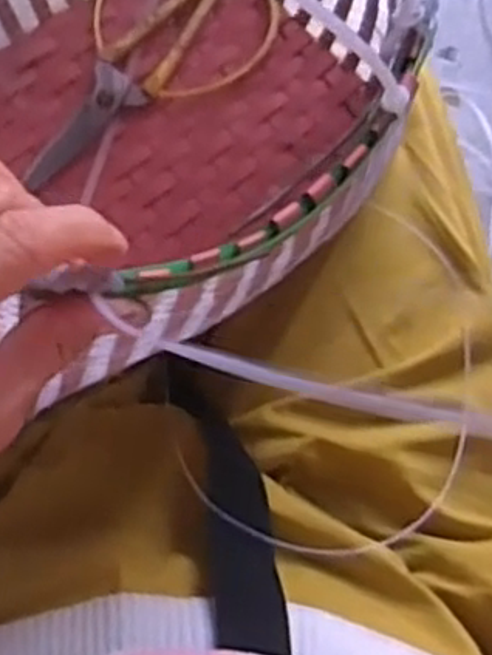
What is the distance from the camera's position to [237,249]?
1.017 ft

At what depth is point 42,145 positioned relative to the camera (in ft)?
1.549

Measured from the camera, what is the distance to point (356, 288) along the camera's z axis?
48.7cm

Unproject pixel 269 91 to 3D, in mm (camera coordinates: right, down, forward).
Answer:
(12, -125, 504)

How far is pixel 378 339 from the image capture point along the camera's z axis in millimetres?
480

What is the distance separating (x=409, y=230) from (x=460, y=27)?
52.5 cm

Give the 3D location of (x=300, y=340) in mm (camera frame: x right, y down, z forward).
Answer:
(26, 5, 482)

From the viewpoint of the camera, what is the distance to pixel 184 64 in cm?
50.4

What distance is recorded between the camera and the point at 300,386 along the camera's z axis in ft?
1.544

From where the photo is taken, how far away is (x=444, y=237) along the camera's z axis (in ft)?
1.611

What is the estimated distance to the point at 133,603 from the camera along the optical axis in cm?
38.4

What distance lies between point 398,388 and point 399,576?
0.279ft

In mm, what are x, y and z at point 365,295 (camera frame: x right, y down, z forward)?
(58, -17, 486)

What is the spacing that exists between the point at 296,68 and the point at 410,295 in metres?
0.135

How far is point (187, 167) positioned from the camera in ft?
1.603
